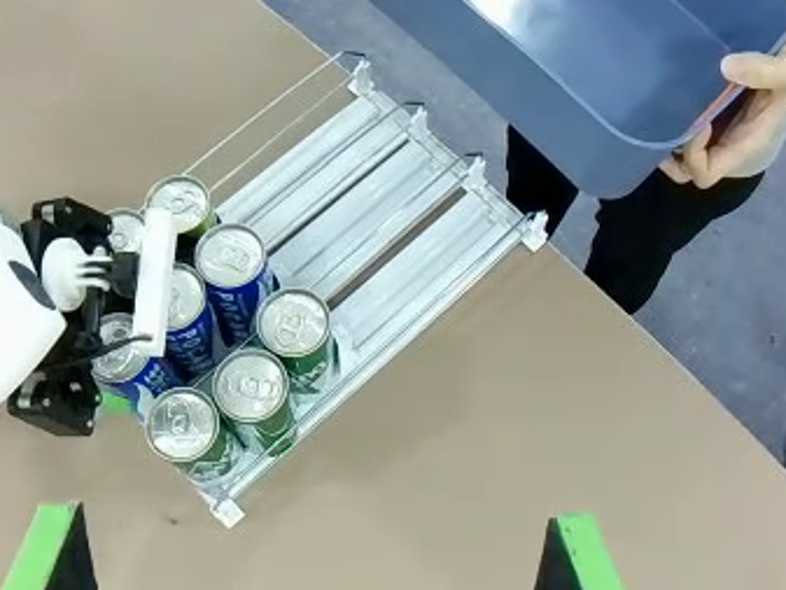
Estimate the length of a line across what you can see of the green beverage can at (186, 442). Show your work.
Physical size ≈ 4.7 cm
Edge pixels: (168, 461), (217, 411)
Apparent size = sqrt((217 - 168)^2 + (461 - 411)^2) = 70 px
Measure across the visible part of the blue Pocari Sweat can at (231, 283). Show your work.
Physical size ≈ 4.7 cm
Edge pixels: (208, 292), (270, 270)
Apparent size = sqrt((270 - 208)^2 + (292 - 270)^2) = 66 px
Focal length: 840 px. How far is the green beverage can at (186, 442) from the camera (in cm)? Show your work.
Depth = focal length * physical size / apparent size = 840 * 4.7 / 70 = 56.4 cm
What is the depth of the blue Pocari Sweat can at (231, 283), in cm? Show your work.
Depth = focal length * physical size / apparent size = 840 * 4.7 / 66 = 59.8 cm
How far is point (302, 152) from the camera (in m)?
0.784
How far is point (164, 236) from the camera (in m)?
0.440
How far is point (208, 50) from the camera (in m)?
0.847
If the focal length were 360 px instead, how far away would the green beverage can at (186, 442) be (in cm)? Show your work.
Depth = focal length * physical size / apparent size = 360 * 4.7 / 70 = 24.2 cm
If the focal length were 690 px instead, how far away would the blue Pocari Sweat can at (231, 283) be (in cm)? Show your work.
Depth = focal length * physical size / apparent size = 690 * 4.7 / 66 = 49.1 cm
